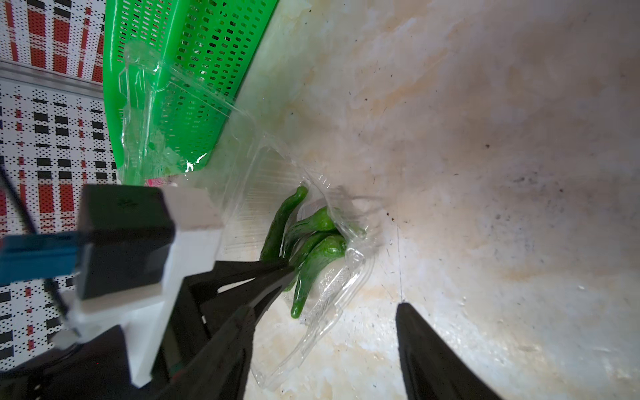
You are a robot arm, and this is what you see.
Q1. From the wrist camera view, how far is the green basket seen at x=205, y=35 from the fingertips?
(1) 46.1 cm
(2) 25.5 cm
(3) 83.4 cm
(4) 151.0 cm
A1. 2

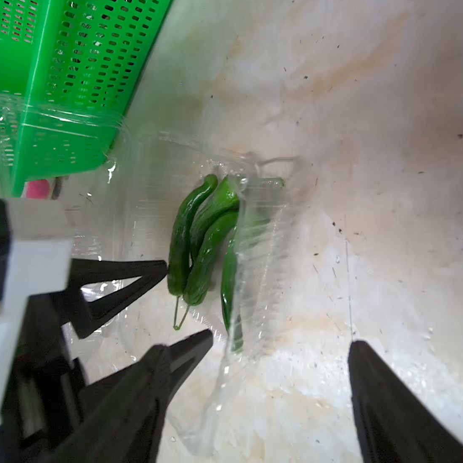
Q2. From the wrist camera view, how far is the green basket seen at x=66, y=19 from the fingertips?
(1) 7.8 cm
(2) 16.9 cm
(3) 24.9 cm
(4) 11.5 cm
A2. 3

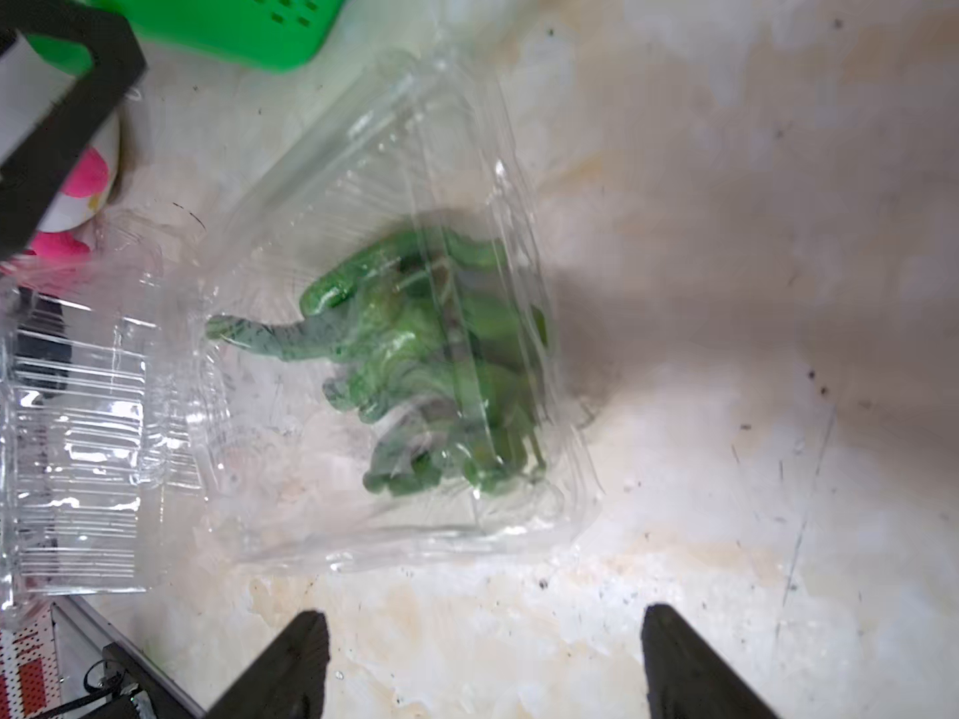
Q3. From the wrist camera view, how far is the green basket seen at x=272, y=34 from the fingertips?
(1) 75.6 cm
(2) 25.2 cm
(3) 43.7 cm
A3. 2

